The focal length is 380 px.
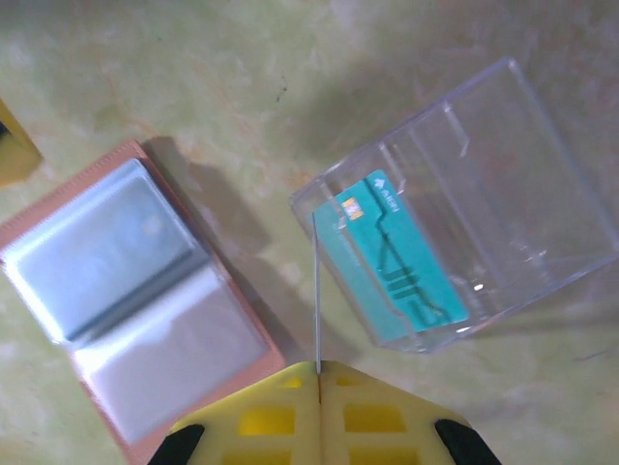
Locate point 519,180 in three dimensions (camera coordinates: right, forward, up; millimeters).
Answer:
(128, 230, 32)

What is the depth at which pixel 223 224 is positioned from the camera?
0.737 feet

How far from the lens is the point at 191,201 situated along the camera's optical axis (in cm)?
22.4

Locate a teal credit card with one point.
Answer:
[397,256]

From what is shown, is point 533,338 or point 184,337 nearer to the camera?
point 184,337

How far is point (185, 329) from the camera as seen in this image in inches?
8.28

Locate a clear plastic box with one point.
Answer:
[503,165]

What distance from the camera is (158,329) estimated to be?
0.210 m

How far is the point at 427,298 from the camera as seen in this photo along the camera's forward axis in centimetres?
19.1

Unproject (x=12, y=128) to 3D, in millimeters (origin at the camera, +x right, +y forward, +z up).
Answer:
(-123, 153, 43)

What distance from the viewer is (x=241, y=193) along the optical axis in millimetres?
225

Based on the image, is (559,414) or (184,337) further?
(559,414)

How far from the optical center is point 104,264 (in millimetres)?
208

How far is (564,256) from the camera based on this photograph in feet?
0.760

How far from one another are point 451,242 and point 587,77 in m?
0.135

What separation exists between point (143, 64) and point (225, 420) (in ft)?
0.734

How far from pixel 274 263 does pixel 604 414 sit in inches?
8.89

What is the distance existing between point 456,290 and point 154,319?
6.43 inches

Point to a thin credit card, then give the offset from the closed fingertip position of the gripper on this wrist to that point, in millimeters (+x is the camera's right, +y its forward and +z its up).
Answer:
(316,291), offset (1, 134, 2)
